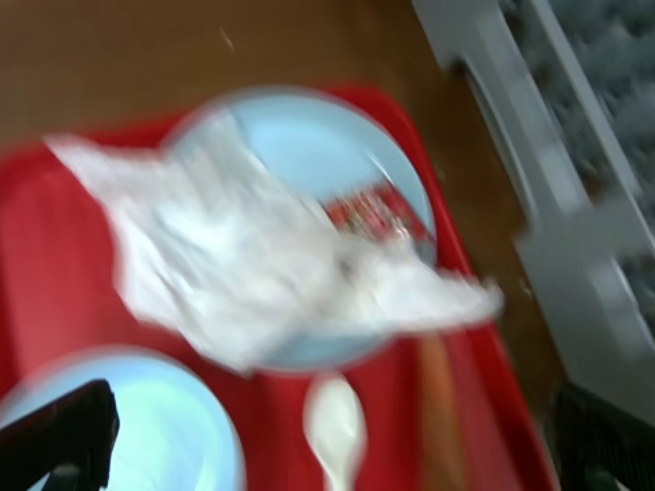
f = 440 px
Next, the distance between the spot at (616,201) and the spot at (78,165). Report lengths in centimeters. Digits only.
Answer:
30.2
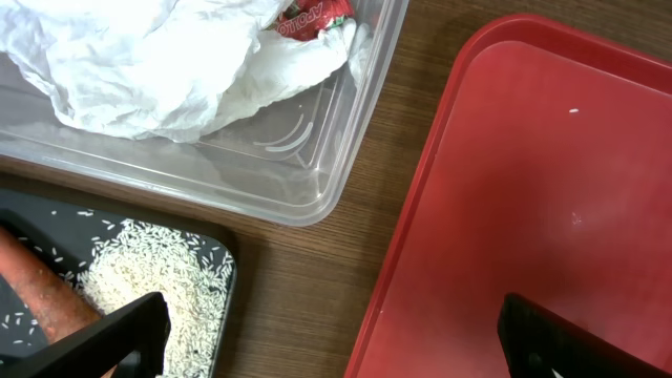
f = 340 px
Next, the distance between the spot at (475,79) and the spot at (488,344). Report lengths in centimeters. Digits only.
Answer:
22.3
